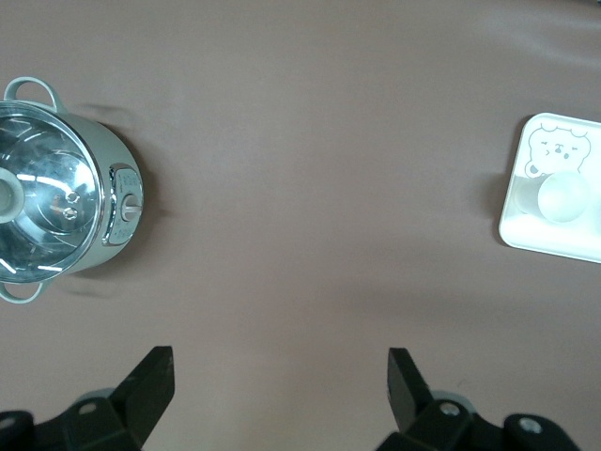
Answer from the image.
Can you estimate how far the point at x=428, y=344 is from the point at x=492, y=66 (m)? Answer: about 0.475m
Estimate the distance between the camera and the point at x=134, y=330. (in m) Answer: about 0.639m
how far away is the point at x=438, y=363 from the point at x=507, y=296
(in m) Answer: about 0.166m
Looking at this photo, what's the depth of the point at x=492, y=66 (m)? Answer: about 0.582m
Estimate depth: the point at x=507, y=296. (in m) Answer: about 0.622m
camera to the point at x=428, y=344 distance pls
(in m) Answer: about 0.633m
